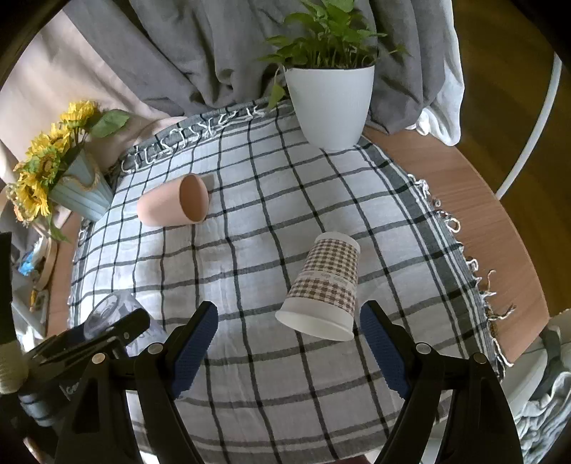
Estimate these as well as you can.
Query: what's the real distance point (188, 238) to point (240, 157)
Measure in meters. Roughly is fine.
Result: Around 0.18 m.
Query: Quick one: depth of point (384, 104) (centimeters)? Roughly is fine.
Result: Around 33 cm.
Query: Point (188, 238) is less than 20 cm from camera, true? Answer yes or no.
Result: No.
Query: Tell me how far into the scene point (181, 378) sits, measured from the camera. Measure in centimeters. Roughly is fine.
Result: Around 7 cm.
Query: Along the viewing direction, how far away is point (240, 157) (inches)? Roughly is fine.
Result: Around 15 in.
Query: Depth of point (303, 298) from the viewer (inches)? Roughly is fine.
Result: Around 7 in.
